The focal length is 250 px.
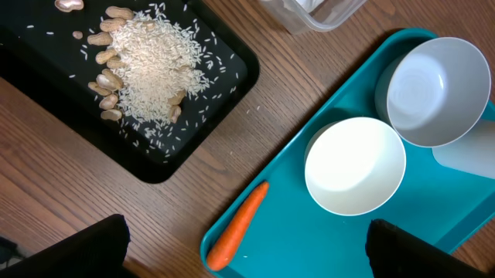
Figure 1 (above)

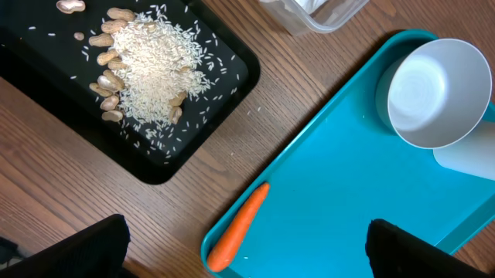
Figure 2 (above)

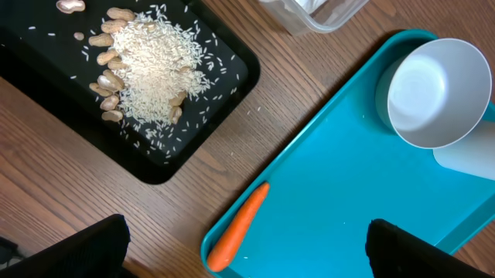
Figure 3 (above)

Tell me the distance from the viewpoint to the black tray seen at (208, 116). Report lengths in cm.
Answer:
About 30.7 cm.
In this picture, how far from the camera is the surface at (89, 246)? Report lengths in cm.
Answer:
About 7.2 cm.
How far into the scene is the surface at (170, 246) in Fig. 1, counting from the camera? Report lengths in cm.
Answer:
About 34.8 cm.
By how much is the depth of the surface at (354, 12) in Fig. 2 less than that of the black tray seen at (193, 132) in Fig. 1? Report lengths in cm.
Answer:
10.6 cm.
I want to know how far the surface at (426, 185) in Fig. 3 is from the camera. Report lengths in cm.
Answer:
About 35.2 cm.
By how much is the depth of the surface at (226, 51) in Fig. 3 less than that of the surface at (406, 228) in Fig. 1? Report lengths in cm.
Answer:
7.7 cm.
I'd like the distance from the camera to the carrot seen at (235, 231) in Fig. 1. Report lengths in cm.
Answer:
About 32.1 cm.
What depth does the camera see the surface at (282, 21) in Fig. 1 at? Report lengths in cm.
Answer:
About 28.6 cm.
